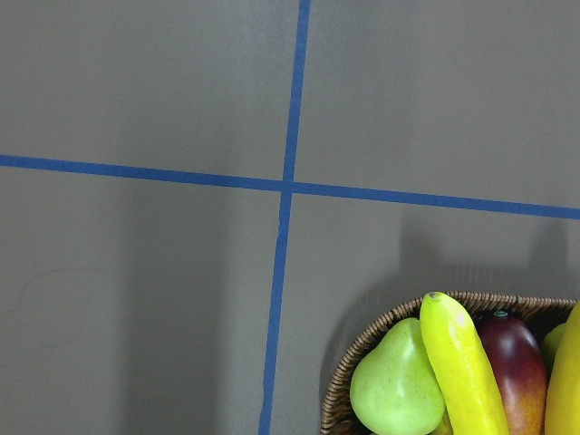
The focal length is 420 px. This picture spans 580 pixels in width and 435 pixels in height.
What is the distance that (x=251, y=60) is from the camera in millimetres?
385

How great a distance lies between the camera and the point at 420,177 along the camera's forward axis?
1.267 feet

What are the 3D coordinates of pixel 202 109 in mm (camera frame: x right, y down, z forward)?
(-80, -98, 383)

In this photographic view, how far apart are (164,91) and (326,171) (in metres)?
0.165

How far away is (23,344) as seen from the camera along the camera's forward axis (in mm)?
376

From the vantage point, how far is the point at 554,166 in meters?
0.389

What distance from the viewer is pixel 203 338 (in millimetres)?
379

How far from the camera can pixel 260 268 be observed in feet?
1.252

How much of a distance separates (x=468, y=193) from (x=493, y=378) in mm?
161

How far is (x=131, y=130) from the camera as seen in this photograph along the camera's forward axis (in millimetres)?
381

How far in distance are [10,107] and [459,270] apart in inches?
17.21

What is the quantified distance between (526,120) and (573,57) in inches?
2.99

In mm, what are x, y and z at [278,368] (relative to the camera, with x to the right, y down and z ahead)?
(-11, 139, 381)

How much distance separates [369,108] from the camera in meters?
0.386

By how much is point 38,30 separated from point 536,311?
1.668 ft

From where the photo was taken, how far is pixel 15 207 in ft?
1.239

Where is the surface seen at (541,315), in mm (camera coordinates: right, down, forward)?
(216, 86, 359)

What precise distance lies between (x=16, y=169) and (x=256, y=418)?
31.3 centimetres
